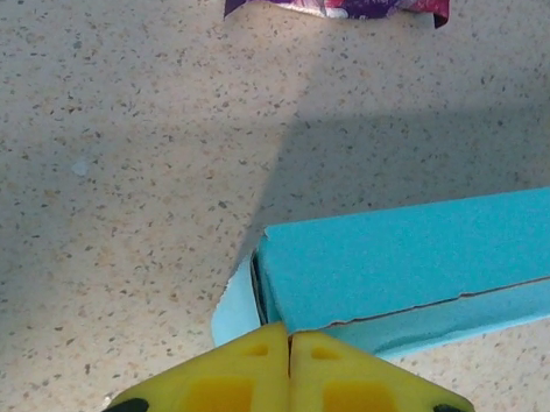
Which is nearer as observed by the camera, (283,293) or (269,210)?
(283,293)

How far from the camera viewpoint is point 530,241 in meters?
0.124

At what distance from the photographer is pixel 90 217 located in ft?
0.725

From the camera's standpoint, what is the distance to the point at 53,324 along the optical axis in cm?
20.5

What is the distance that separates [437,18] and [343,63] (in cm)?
7.0

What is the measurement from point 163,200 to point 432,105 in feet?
0.575

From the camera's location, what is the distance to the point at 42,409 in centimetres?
19.6

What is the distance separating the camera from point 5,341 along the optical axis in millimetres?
199

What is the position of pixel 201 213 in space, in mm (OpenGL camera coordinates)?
(-38, -4, -233)

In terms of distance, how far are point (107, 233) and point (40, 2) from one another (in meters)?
0.136

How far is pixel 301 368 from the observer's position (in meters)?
0.074

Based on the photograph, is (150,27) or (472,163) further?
(472,163)

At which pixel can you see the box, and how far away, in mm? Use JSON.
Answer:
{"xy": [459, 260], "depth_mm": 115}

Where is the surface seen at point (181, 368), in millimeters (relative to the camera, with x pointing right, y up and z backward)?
(-15, -26, -74)

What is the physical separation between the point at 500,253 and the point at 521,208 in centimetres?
2.2

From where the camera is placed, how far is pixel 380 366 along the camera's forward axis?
74 mm

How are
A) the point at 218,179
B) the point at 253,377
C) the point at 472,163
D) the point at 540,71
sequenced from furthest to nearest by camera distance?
the point at 540,71, the point at 472,163, the point at 218,179, the point at 253,377

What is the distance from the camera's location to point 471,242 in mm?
120
